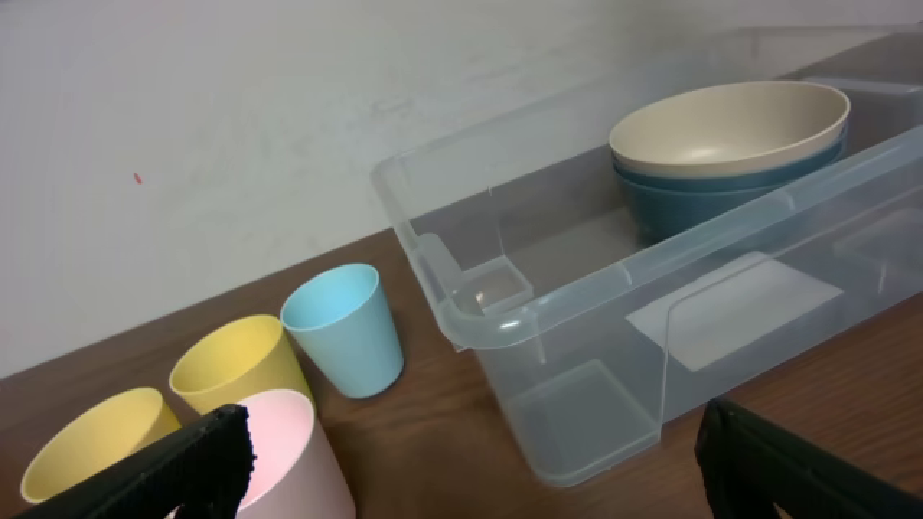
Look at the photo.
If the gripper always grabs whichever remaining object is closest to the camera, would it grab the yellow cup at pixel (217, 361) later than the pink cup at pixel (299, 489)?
yes
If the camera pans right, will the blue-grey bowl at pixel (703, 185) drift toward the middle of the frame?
yes
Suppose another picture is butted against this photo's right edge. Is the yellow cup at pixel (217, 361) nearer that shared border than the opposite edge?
no
